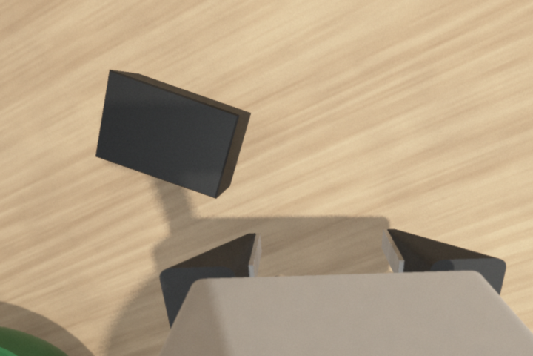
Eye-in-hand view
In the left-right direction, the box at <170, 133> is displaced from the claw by 7.1 cm left.
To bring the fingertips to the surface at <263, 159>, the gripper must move 3.0 cm left, 3.4 cm up and 2.8 cm forward.
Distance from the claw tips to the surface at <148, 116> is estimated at 10.1 cm.
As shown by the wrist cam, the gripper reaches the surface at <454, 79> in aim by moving up.
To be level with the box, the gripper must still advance 0.8 cm.
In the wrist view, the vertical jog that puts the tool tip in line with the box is 5.3 cm up.
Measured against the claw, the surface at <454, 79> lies right.
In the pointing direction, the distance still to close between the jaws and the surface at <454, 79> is 2.3 cm.
